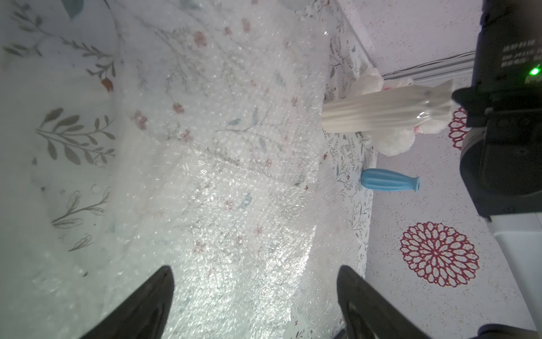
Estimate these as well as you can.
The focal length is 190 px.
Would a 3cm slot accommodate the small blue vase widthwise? no
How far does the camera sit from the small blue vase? 51.7cm
